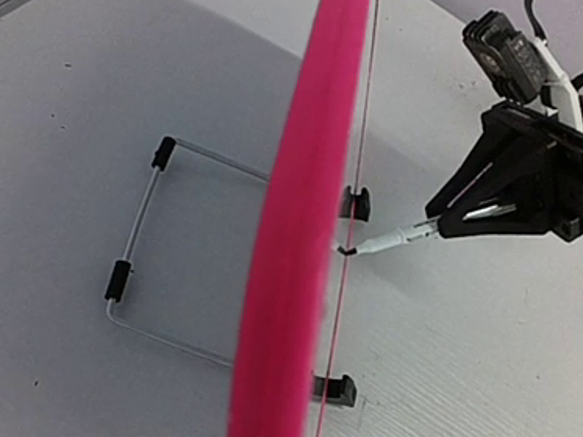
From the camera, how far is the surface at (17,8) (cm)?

45.3

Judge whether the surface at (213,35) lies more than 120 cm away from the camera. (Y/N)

N.

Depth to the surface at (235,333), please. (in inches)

13.9

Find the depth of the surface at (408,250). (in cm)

43.8

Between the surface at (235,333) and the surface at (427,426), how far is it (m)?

0.155

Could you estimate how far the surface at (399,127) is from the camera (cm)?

51.8

